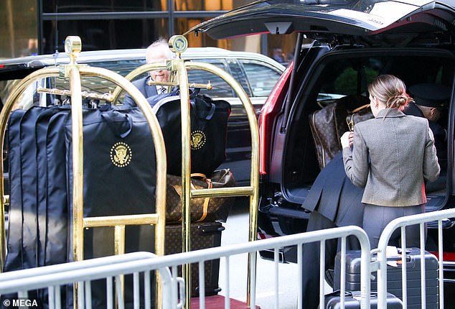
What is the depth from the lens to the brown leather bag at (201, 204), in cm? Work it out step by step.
Edges: (166, 198), (233, 198)
Physical size parallel to the image plane ≈ 37.8 cm
Size in pixels = 233 − 166 = 67 px
Focal length ≈ 1620 px
Distance from the camera = focal length × physical size / size in pixels = 1620 × 37.8 / 67 = 914.0 cm
